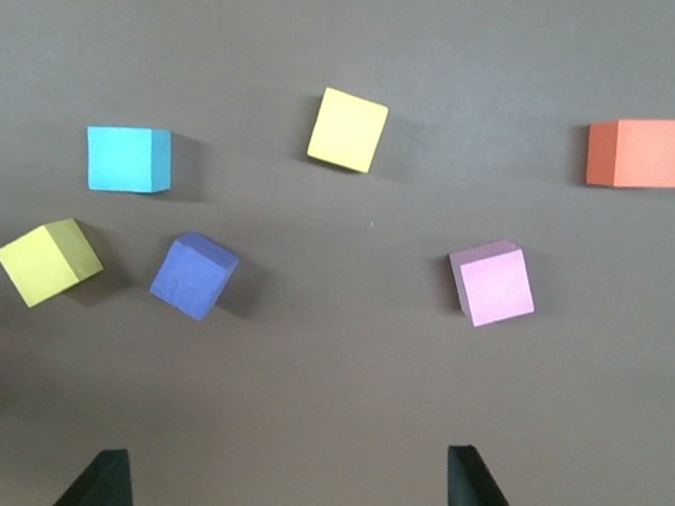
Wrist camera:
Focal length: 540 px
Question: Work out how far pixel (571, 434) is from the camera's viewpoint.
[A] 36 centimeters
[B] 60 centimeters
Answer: B

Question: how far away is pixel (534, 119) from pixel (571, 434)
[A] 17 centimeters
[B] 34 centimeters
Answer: B

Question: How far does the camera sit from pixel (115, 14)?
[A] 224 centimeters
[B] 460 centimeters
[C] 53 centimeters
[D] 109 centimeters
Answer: C

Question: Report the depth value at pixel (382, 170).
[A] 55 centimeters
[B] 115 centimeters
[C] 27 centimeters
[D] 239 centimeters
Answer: A

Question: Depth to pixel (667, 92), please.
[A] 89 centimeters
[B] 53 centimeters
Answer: B

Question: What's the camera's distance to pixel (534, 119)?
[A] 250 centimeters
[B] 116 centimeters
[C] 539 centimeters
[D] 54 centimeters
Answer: D

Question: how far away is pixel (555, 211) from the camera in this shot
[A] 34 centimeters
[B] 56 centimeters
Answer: B

